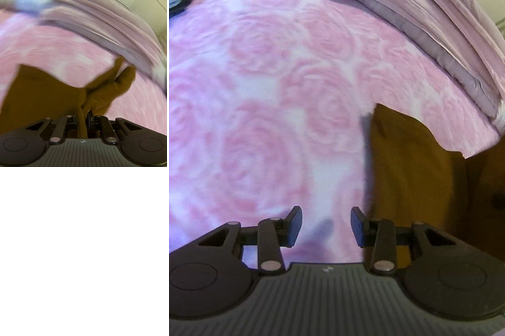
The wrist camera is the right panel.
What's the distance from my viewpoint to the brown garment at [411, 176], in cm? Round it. approx. 25 centimeters
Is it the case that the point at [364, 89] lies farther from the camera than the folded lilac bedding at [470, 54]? no
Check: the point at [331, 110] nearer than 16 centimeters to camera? no
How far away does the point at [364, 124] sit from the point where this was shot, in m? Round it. approx. 0.26 meters
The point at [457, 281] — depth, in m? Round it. approx. 0.05 meters
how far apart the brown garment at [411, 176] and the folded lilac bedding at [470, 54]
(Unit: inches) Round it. approx. 19 inches
